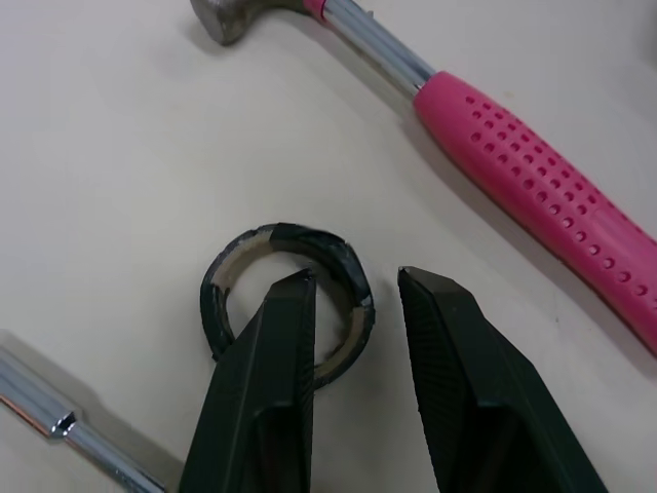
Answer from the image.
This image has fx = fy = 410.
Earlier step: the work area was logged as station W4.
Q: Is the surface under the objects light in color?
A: Yes, it is.
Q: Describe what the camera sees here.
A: A dark gripper reaches in from the bottom over a pale, plain surface, with one jaw overlapping a black and beige ring. A hammer with a pink, dimpled grip lies across the upper right. Part of a shiny metal rod shows at the lower left.
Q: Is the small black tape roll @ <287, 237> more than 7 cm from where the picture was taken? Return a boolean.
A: true
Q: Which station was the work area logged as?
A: Station W4.
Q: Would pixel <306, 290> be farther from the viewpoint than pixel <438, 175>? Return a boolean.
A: false
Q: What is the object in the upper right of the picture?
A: It is a hammer with a pink grip and a metal shaft.
